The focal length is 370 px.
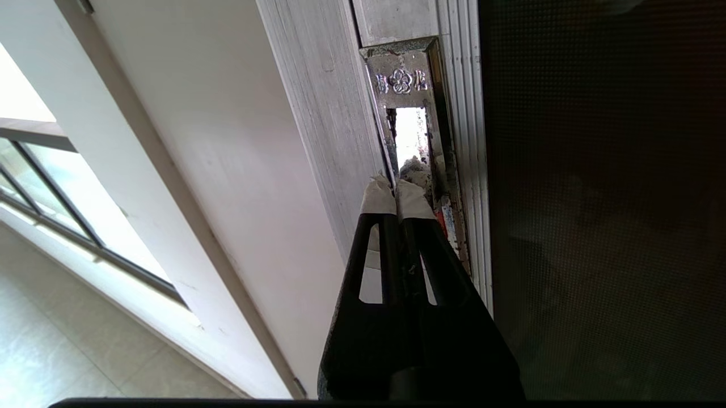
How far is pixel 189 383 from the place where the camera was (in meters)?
1.756

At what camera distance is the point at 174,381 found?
1.793 m

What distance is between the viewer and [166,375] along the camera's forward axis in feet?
6.001

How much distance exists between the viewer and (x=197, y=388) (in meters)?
1.729

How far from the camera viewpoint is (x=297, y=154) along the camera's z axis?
46.9 centimetres

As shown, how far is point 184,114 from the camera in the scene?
55.9 centimetres

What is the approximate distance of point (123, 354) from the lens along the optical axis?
2.008m

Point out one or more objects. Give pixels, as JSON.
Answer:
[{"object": "latch plate", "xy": [402, 79]}]
